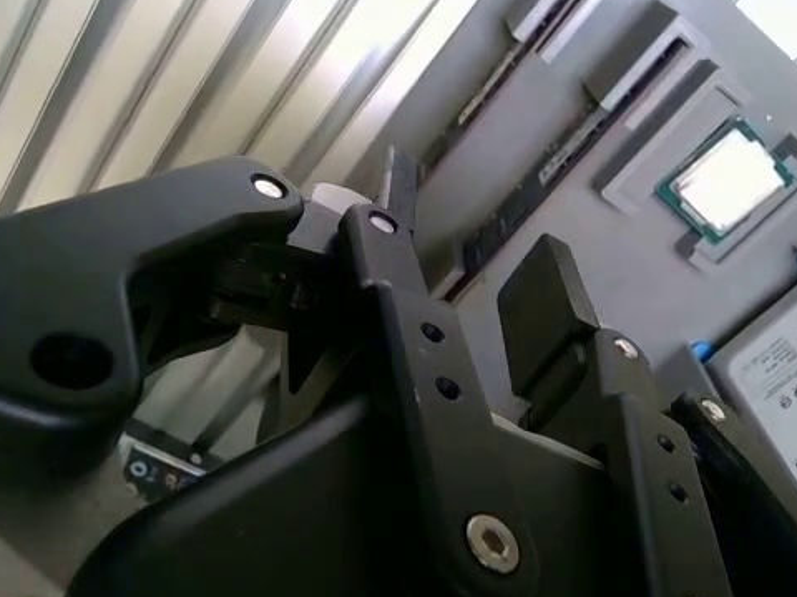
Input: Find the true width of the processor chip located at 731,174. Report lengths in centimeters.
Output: 3.6 cm
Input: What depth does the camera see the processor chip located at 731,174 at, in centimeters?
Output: 23.1 cm
